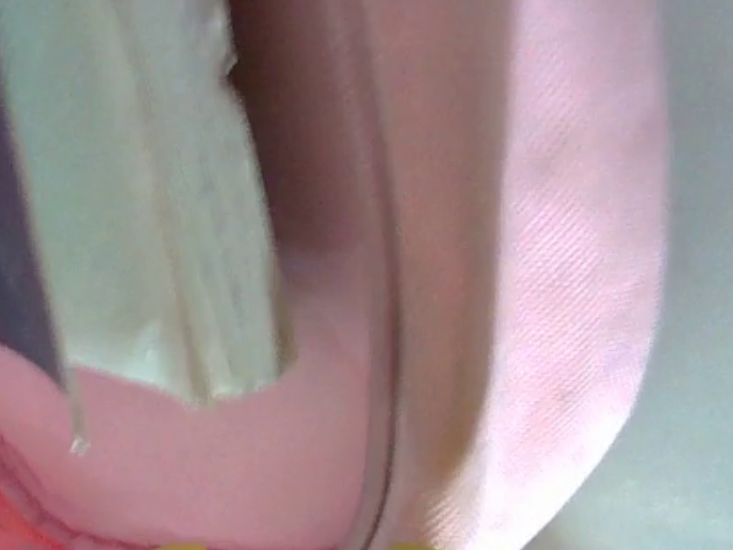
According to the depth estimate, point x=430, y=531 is 11.2 cm from the camera.
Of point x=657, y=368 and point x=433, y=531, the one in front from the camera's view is point x=433, y=531.
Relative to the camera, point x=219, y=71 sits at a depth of 10.7 cm.
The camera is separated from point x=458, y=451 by 11.1 cm.
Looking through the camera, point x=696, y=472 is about 14.0 cm away.
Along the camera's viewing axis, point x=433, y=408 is 11.4 cm out.
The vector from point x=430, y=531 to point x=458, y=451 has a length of 1.4 cm.
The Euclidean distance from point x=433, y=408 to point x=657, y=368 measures 5.2 cm.
